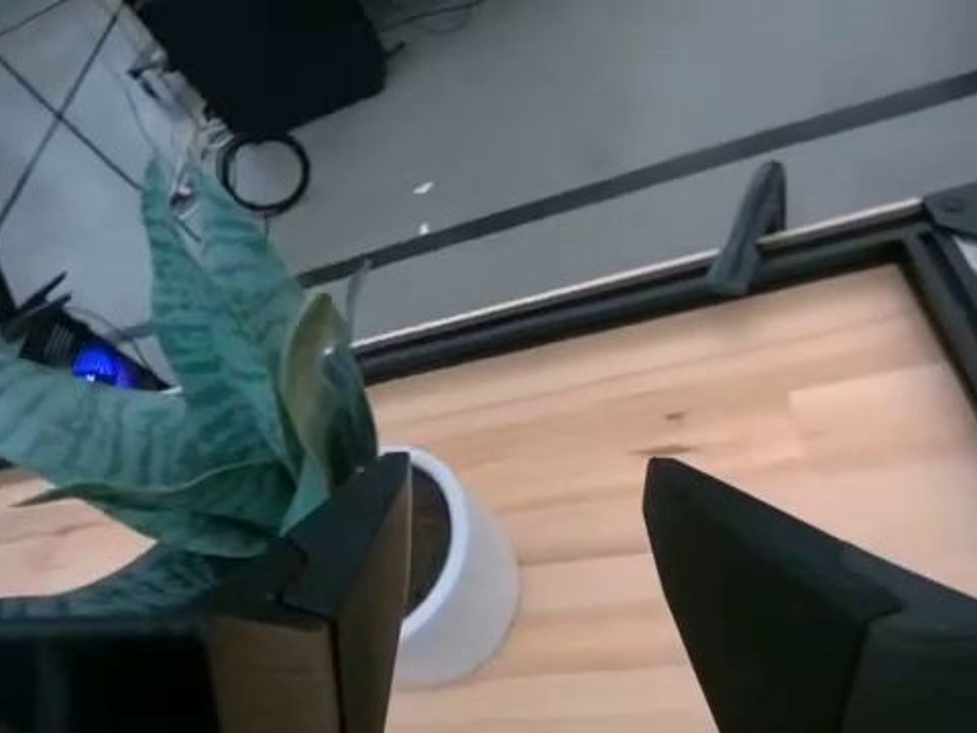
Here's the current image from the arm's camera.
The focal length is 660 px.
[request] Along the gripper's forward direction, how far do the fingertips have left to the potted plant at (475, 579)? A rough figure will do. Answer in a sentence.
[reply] The along-axis distance from the fingertips to the potted plant at (475, 579) works out to 14 cm.
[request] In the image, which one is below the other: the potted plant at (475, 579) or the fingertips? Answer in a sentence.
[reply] In the image, the potted plant at (475, 579) is below the fingertips.
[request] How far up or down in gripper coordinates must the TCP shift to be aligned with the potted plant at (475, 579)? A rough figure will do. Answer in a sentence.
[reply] The up/down move of the end effector in its own frame that lines it up with the potted plant at (475, 579) is 13 cm down.
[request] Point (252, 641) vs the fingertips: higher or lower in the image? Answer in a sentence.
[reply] Point (252, 641) is lower in the image.
